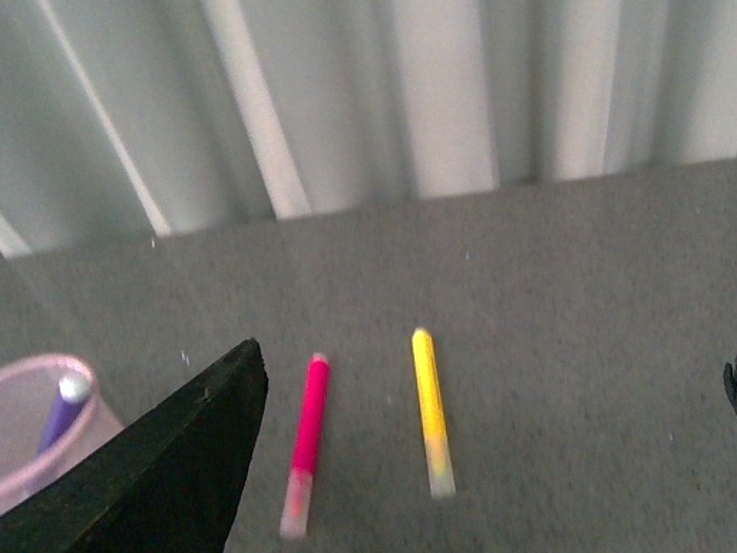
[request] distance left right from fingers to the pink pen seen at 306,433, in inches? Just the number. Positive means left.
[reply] 4.1
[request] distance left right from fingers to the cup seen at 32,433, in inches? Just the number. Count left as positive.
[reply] 10.3
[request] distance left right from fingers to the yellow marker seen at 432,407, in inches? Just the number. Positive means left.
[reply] 0.6
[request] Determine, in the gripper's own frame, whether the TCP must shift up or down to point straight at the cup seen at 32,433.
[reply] down
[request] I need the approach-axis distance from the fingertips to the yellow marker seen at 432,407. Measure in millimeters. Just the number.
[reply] 209
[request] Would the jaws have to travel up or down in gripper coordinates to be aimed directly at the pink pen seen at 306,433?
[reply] down
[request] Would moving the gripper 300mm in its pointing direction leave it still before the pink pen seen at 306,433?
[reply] no
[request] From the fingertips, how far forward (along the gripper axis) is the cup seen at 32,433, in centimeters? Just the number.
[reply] 16.3
